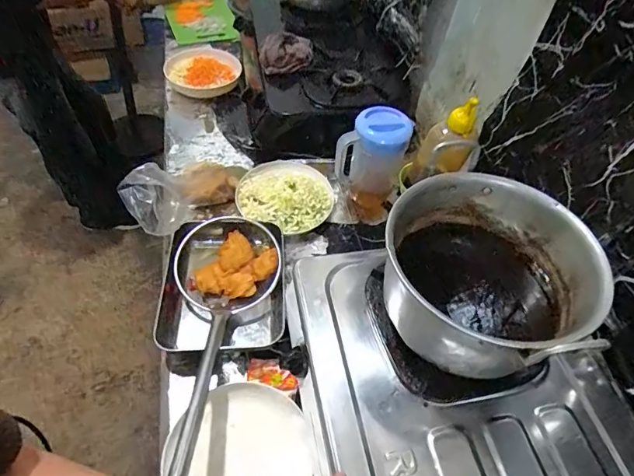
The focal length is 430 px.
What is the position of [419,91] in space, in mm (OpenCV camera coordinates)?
(245, -351, 1042)

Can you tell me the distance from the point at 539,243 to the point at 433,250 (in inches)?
6.07

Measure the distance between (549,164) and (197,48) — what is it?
1009 millimetres

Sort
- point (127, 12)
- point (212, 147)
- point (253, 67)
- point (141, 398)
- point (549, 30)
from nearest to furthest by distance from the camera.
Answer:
point (549, 30) → point (212, 147) → point (253, 67) → point (141, 398) → point (127, 12)

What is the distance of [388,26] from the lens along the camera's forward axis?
1.118 m

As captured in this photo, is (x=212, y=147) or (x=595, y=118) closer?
(x=595, y=118)

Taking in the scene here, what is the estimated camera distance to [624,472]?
51.4 cm

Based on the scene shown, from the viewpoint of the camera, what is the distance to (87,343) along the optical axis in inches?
62.41

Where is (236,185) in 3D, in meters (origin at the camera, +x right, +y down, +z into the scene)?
(-0.165, -0.108, 0.892)

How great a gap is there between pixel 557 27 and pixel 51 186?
217.3 centimetres

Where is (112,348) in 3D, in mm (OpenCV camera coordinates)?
(-744, 402, 1580)

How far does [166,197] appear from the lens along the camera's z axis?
2.644 feet

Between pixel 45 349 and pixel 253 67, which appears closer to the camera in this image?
pixel 253 67

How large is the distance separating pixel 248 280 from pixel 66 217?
56.91 inches

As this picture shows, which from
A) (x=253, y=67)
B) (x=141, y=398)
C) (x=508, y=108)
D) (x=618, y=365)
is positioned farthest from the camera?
(x=141, y=398)

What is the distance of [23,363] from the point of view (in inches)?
60.89

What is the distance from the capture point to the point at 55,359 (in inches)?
61.18

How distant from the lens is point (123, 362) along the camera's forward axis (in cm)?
155.2

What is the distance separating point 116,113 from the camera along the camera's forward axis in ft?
8.055

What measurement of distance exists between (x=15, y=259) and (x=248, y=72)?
1326 millimetres

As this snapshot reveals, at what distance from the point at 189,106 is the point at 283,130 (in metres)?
0.326

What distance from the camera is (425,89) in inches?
40.52

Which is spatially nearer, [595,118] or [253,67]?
[595,118]
